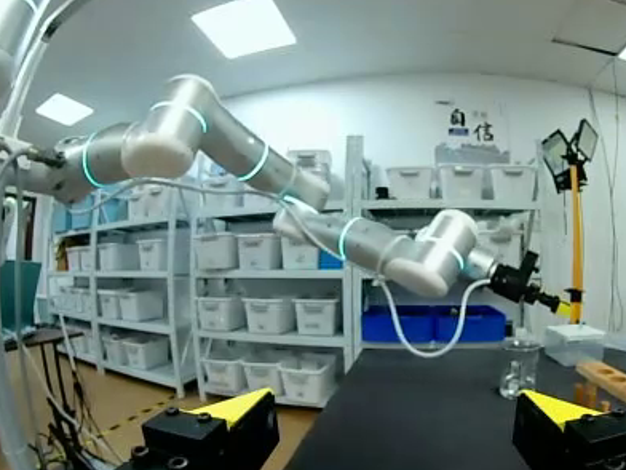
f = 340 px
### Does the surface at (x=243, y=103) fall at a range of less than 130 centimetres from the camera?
No

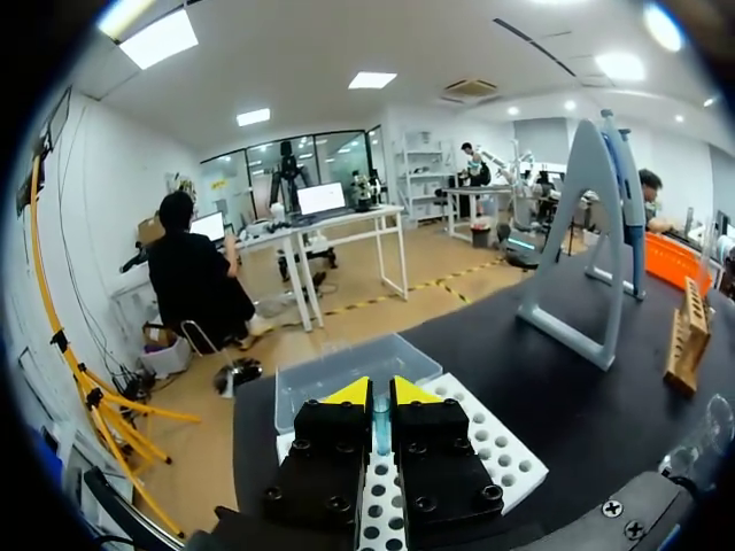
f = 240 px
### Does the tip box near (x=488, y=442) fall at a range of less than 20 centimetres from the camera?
Yes

